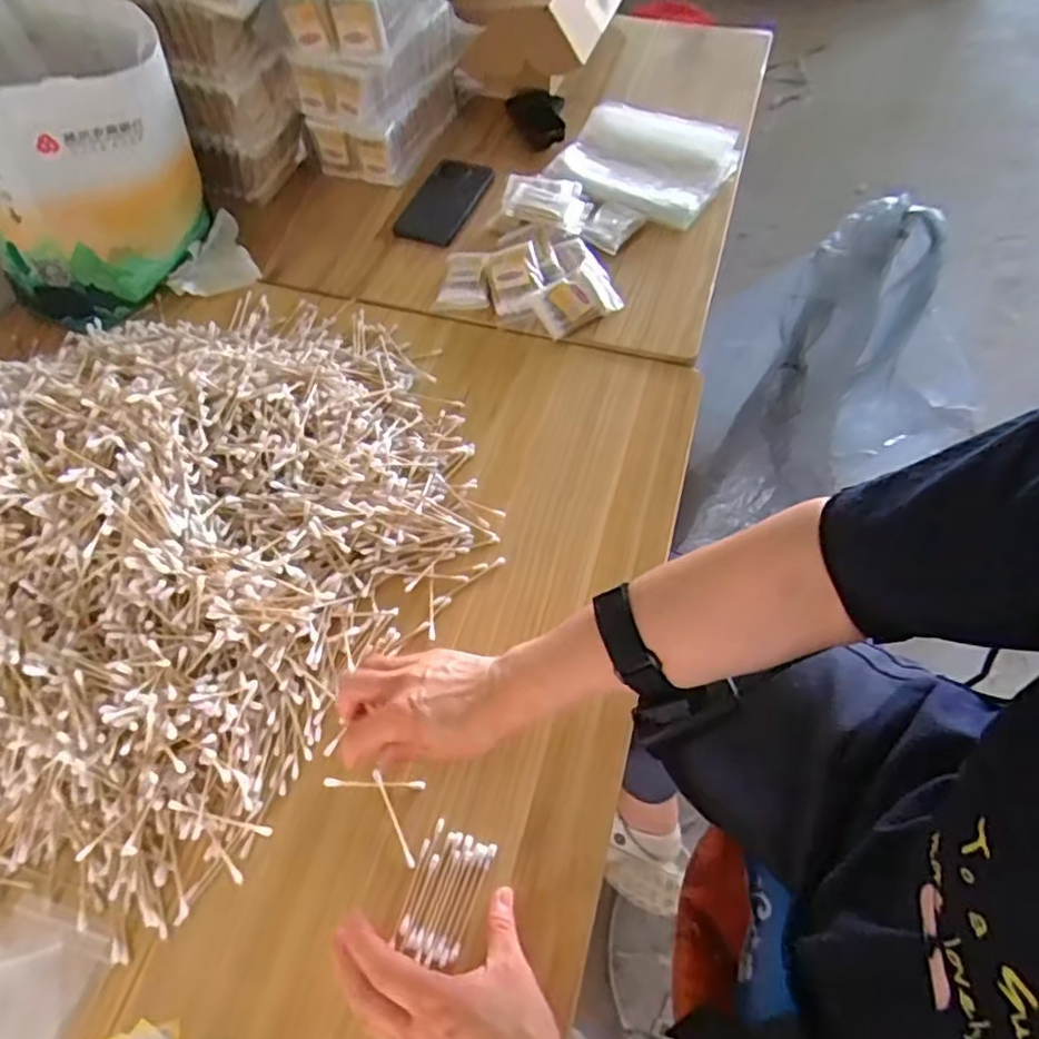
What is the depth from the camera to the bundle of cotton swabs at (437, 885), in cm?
46.7
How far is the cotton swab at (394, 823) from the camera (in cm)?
49.3
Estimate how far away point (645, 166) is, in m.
0.871
